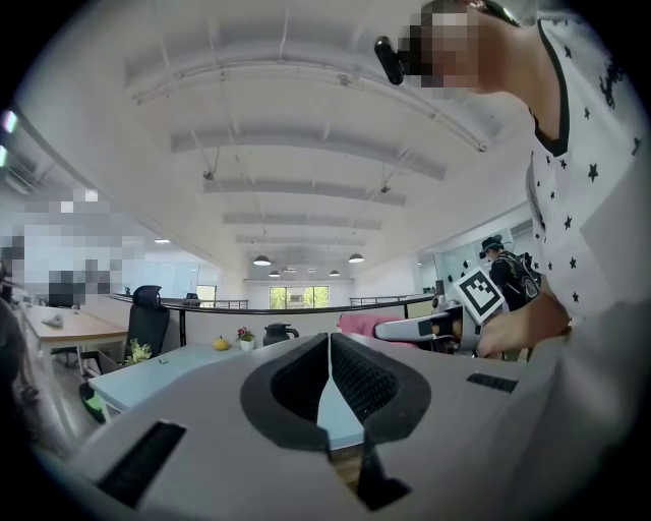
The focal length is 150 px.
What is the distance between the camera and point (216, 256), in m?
Estimated at 4.215 m.
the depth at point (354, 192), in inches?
152.6 in from the camera.
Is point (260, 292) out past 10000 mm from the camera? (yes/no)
no
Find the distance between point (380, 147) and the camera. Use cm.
Depth: 241.9 cm.
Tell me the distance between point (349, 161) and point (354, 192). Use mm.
Estimated: 1078 mm.
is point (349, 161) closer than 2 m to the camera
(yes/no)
no
